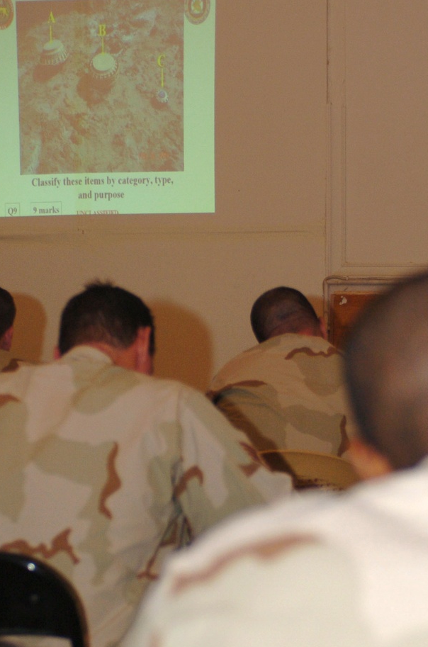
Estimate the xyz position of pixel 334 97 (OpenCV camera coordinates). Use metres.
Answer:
(0.58, -1.09, 4.80)

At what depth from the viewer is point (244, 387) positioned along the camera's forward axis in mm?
3040

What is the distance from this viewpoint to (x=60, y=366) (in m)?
1.89

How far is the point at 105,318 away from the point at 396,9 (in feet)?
10.3

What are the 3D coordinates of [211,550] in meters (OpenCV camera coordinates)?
(0.00, 0.16, 0.69)

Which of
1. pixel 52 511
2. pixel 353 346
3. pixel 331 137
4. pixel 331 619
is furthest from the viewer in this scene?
pixel 331 137

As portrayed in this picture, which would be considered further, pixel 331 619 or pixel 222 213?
pixel 222 213

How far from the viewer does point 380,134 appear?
4770 mm

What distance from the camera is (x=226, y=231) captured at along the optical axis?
490 centimetres

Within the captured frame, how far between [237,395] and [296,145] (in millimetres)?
2139

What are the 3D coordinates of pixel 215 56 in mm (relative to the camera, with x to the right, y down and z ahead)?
(12, -1312, 4924)

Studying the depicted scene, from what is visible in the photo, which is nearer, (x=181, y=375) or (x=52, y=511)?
(x=52, y=511)

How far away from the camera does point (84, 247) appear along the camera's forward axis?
5056 millimetres

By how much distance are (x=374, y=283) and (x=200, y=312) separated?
89 cm

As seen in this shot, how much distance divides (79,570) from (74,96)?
3.70m

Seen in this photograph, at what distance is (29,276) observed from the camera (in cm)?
514

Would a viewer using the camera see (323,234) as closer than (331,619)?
No

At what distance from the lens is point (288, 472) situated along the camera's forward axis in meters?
2.26

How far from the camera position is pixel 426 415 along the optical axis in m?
0.76

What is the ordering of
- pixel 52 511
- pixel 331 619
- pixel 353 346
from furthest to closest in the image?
1. pixel 52 511
2. pixel 353 346
3. pixel 331 619

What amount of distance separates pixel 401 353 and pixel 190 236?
4.19 m

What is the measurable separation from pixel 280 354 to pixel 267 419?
0.27 meters

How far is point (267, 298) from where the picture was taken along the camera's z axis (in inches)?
147
